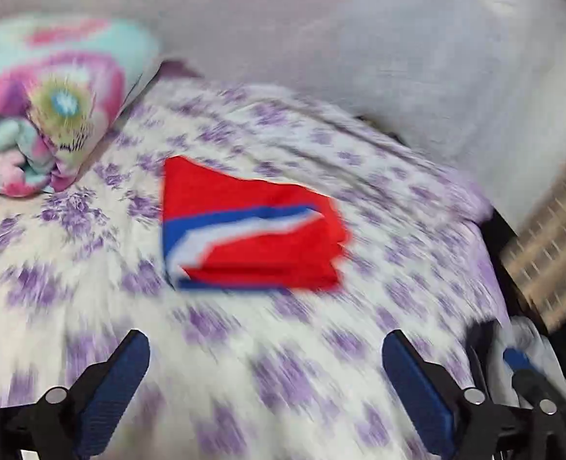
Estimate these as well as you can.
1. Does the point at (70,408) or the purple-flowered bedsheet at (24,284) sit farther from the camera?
purple-flowered bedsheet at (24,284)
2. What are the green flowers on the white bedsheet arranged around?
The sheet's flowers are purple, not green.
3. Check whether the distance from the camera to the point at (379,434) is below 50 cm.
yes
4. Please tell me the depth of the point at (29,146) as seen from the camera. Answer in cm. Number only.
22.1
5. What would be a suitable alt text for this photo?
A gripper's two fingers reach over a floral-covered bed with a folded cloth and a colorful pillow on it.
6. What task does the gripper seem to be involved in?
It seems to be handling or folding a piece of clothing or cloth on a bed.
